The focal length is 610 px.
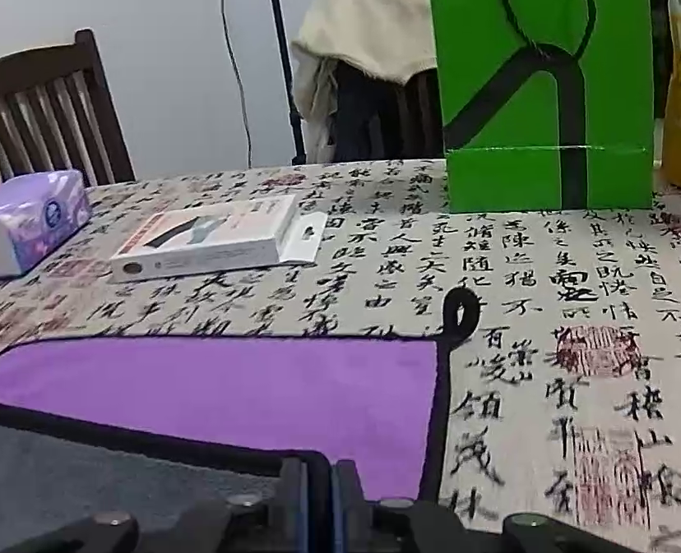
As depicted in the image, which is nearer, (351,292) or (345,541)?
(345,541)

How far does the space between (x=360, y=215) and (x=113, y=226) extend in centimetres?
25.7

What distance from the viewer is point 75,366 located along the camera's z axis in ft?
1.08

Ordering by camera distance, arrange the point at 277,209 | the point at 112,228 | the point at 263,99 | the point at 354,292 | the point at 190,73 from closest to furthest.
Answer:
the point at 354,292 → the point at 277,209 → the point at 112,228 → the point at 190,73 → the point at 263,99

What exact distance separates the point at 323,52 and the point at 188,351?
40.95 inches

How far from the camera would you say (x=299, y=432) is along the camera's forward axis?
255 millimetres

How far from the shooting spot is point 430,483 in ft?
0.72

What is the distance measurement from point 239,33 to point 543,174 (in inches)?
55.54

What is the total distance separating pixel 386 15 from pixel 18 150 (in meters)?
0.79

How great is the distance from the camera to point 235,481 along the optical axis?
152 mm

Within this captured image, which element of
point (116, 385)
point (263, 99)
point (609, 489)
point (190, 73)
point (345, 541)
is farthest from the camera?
point (263, 99)

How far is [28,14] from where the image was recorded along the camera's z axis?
1.03 m

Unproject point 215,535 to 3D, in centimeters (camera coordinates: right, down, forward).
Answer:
(-1.8, 3.6, 7.9)

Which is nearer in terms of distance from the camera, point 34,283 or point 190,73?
point 34,283

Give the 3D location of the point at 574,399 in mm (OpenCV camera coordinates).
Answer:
(105, 53, 256)

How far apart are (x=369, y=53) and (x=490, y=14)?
2.882 ft

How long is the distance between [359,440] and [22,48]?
1.13 metres

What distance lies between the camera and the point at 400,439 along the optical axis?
24.4cm

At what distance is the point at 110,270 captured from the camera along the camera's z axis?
47.5 cm

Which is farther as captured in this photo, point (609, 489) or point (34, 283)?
point (34, 283)

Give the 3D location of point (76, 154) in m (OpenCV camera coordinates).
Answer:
(-0.538, -0.261, 1.162)

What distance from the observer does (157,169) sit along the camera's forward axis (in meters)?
1.45

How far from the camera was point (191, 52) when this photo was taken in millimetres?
1573
